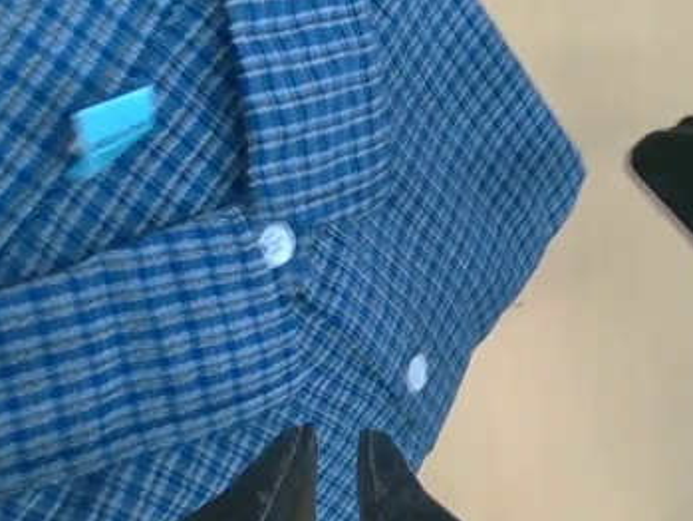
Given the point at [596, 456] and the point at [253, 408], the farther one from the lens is the point at [596, 456].
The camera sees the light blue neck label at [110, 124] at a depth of 0.191 meters.
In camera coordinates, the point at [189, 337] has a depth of 0.203 meters.
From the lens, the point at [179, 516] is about 0.212 meters away.
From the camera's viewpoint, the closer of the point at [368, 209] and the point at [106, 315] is the point at [106, 315].
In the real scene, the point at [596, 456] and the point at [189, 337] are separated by 0.348 meters, point to point.
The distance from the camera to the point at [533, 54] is 0.394 meters.
